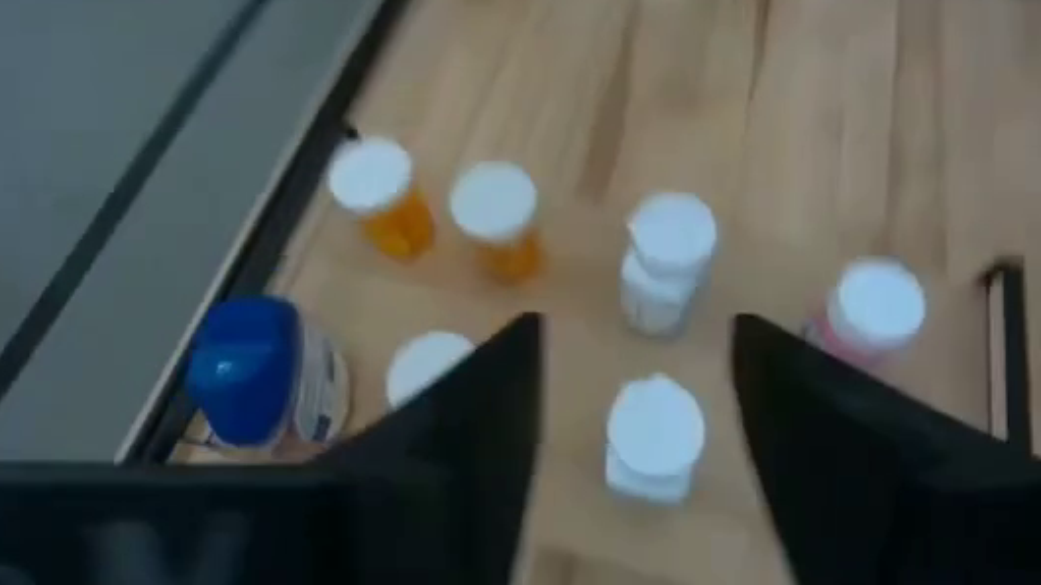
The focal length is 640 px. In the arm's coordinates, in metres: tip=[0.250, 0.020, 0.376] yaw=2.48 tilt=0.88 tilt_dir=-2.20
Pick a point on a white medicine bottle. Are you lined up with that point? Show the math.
White medicine bottle: pixel (670, 252)
Going straight down, the gripper lands at: (633, 521)
Gap right in the picture ≈ 0.021 m
Gap up in the picture ≈ 0.109 m
Picture right, in the arm's axes = (cos(yaw), sin(yaw)) = (cos(2.48), sin(2.48)) = (-0.789, 0.614)
Picture up, in the arm's axes = (-sin(yaw), cos(yaw)) = (-0.614, -0.789)
Move = gap right × picture right + gap up × picture up = 0.021 × (-0.789, 0.614) + 0.109 × (-0.614, -0.789) = (-0.083, -0.073) m
New position = tip + move = (0.250, 0.020) + (-0.083, -0.073) = (0.167, -0.053) m
Distance to move = √((-0.083)² + (-0.073)²) = 0.111 m
Lined up (within 0.02 m)? 0.111 ≥ 0.02, so no
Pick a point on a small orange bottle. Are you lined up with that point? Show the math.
Small orange bottle: pixel (374, 189)
Going straight down, the gripper lands at: (633, 521)
Gap right in the picture ≈ -0.134 m
Gap up in the picture ≈ 0.156 m
Picture right, in the arm's axes = (cos(yaw), sin(yaw)) = (cos(2.48), sin(2.48)) = (-0.789, 0.614)
Picture up, in the arm's axes = (-sin(yaw), cos(yaw)) = (-0.614, -0.789)
Move = gap right × picture right + gap up × picture up = -0.134 × (-0.789, 0.614) + 0.156 × (-0.614, -0.789) = (0.010, -0.205) m
New position = tip + move = (0.250, 0.020) + (0.010, -0.205) = (0.260, -0.185) m
Distance to move = √(0.010² + (-0.205)²) = 0.205 m
Lined up (within 0.02 m)? 0.205 ≥ 0.02, so no
